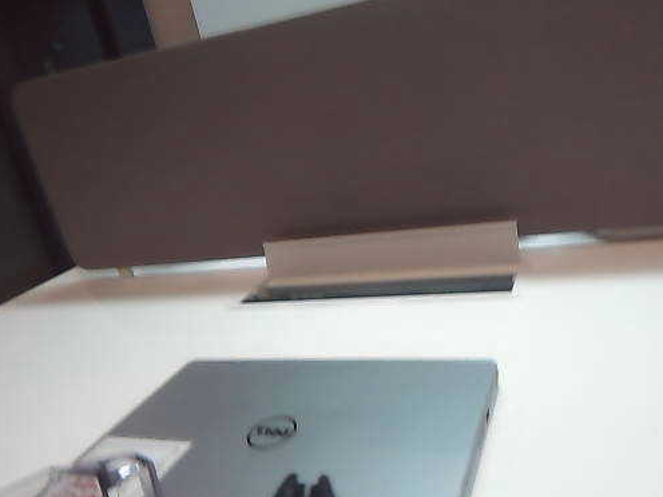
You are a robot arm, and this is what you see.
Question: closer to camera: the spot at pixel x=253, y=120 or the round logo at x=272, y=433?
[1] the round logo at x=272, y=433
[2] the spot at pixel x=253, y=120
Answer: [1] the round logo at x=272, y=433

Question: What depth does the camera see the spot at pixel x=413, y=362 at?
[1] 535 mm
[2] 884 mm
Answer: [1] 535 mm

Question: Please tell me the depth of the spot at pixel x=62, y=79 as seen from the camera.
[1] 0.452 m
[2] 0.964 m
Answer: [2] 0.964 m

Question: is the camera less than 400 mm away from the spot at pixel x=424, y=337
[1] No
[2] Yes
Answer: [1] No

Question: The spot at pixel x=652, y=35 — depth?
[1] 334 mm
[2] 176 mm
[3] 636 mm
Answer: [3] 636 mm

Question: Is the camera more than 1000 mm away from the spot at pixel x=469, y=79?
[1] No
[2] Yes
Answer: [1] No

